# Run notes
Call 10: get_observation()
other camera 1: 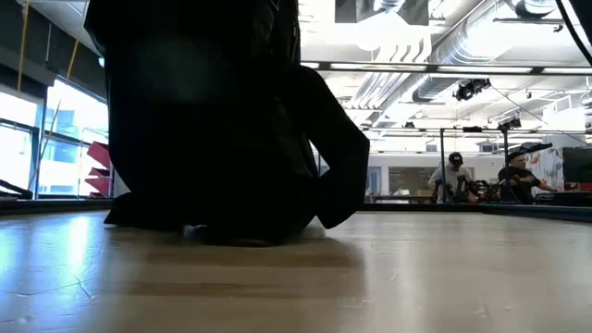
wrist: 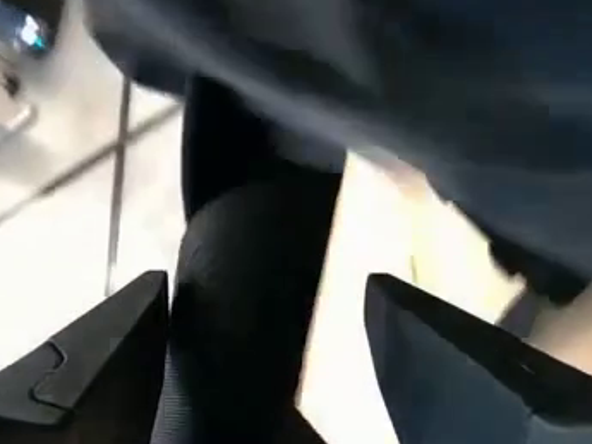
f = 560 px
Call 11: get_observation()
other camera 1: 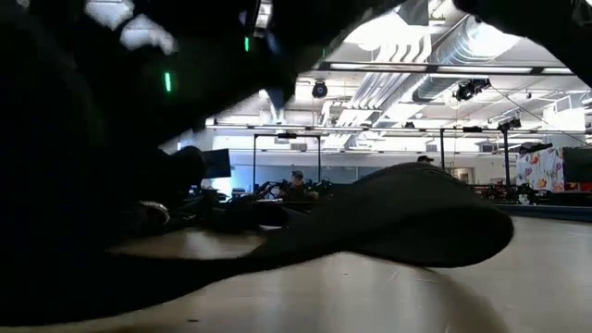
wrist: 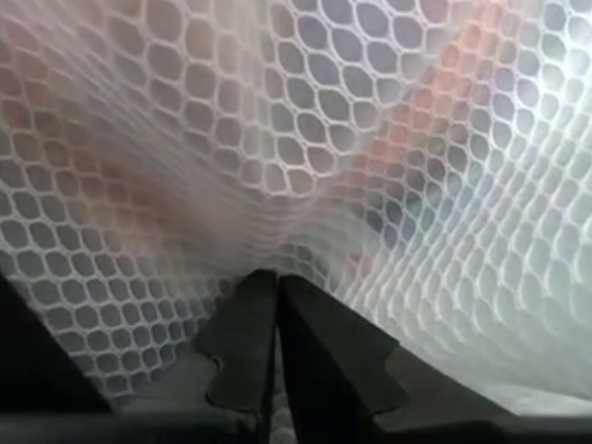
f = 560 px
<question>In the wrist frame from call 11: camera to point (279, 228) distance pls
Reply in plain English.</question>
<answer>Point (279, 228) lies at roughly 12.5 centimeters from the camera.</answer>
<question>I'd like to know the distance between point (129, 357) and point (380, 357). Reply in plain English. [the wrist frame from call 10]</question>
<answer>Taking depth into account, point (129, 357) and point (380, 357) are 4.7 centimeters apart.</answer>
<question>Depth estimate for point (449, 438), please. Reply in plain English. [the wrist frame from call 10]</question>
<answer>Point (449, 438) sits 8.1 centimeters from the camera.</answer>
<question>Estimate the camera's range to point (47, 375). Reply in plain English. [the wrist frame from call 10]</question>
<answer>The range from the camera to point (47, 375) is 6.1 centimeters.</answer>
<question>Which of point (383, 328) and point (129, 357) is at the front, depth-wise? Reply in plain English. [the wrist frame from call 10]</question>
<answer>Looking at point (383, 328) and point (129, 357), the camera sits closer to point (129, 357).</answer>
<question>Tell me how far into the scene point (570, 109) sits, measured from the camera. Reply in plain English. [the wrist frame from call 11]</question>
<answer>Measured from the camera, point (570, 109) is 12.1 centimeters away.</answer>
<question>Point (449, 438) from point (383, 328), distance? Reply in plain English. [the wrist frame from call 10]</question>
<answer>Straight-line distance, point (449, 438) to point (383, 328): 2.3 centimeters.</answer>
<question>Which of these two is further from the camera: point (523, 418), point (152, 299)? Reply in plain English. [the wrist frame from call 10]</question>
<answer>Depth comparison of point (523, 418) and point (152, 299): the farther is point (152, 299).</answer>
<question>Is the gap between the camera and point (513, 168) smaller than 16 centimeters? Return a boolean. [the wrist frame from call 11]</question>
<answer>True</answer>
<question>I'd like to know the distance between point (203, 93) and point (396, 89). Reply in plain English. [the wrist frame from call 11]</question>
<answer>The direct distance between point (203, 93) and point (396, 89) works out to 4.0 centimeters.</answer>
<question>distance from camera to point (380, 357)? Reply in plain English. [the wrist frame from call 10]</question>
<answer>The z-distance from the camera to point (380, 357) is 10.1 centimeters.</answer>
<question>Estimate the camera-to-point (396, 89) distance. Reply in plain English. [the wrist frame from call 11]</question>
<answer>Point (396, 89) is at a depth of 11.7 centimeters.</answer>
